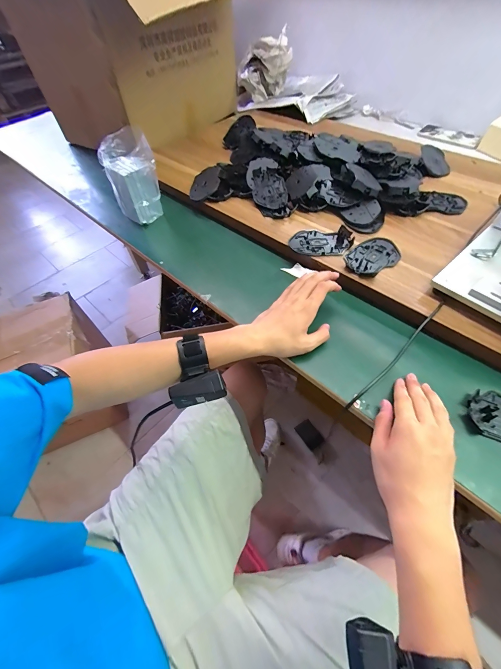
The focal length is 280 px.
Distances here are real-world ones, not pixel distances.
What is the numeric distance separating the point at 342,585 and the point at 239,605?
0.149 metres

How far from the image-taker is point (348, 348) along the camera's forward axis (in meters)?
0.439

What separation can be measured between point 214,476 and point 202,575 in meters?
0.131

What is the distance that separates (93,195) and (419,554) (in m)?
0.872

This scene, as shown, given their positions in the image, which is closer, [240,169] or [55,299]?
[240,169]

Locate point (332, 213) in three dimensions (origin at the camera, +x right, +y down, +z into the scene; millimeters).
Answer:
(169, -248, 576)

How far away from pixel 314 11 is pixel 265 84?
0.394 meters

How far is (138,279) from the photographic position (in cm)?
152.9

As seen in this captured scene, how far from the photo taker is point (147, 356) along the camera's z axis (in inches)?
14.68

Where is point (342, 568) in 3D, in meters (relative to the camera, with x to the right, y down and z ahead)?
(0.139, 0.354, 0.427)

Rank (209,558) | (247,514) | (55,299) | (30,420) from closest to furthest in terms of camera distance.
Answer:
1. (30,420)
2. (209,558)
3. (247,514)
4. (55,299)

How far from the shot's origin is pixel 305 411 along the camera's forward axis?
114.1 centimetres

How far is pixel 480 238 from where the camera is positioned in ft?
1.621

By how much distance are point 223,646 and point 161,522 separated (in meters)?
0.161

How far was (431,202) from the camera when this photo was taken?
1.943 feet

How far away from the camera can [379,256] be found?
502mm

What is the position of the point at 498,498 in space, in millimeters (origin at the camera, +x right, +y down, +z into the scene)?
(272, 180, 310)

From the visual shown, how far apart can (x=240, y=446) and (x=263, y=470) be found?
1.494 ft

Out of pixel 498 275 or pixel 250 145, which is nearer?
pixel 498 275

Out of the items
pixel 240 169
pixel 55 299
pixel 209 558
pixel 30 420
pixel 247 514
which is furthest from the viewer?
pixel 55 299

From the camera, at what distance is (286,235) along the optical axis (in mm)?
544

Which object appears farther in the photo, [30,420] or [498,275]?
[498,275]

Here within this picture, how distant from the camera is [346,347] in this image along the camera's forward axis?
0.440 metres
